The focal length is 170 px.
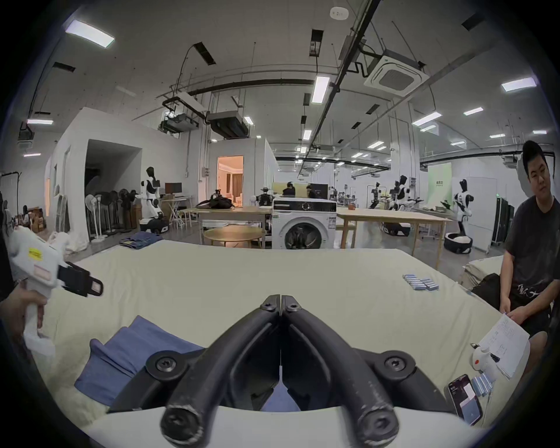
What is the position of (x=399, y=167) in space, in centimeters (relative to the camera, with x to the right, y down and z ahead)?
(462.2, -219.6, 507.0)

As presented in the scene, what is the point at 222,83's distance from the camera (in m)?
3.60

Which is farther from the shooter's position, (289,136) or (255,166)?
(289,136)

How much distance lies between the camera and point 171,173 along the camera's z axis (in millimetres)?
4944

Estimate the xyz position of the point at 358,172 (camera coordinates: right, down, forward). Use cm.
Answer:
(383.6, -254.2, 728.8)

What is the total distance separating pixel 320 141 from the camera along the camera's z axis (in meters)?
7.94

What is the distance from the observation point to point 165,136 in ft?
14.23

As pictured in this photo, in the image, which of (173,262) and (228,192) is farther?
(228,192)

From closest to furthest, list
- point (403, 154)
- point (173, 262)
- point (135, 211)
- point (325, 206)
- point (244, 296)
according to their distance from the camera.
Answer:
point (244, 296) < point (173, 262) < point (325, 206) < point (135, 211) < point (403, 154)

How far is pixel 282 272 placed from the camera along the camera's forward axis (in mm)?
698

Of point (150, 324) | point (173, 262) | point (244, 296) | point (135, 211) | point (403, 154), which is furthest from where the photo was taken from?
point (403, 154)

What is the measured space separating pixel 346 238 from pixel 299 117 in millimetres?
8026

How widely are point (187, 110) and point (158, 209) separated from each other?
417.3 cm

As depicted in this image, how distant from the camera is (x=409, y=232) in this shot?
3483 millimetres

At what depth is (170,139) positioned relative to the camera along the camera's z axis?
181.47 inches

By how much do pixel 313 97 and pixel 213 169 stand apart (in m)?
4.67

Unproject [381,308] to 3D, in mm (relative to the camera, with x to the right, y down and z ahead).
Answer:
(321, 267, 418)

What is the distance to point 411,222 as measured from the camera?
4.650ft

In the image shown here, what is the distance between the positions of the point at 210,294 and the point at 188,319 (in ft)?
0.45

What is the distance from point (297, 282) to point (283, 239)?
91.9cm

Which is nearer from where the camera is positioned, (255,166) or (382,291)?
(382,291)

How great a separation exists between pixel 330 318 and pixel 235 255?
62.7 cm

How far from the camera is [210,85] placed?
11.930ft
